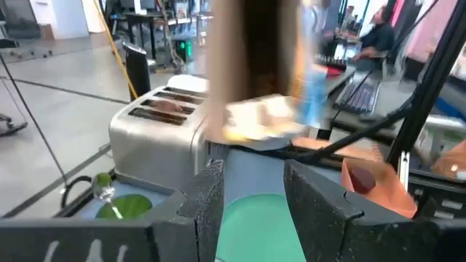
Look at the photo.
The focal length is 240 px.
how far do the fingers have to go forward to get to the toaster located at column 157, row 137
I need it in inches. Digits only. 15.0
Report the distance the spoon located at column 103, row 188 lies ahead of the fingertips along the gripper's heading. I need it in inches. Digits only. 9.8
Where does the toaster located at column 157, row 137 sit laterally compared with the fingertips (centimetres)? 17.9 to the left
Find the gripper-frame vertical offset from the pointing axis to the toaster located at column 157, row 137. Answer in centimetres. 12.8 down
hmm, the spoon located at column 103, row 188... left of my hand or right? left
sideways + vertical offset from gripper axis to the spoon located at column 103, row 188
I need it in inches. 9.4 to the left, 6.8 down
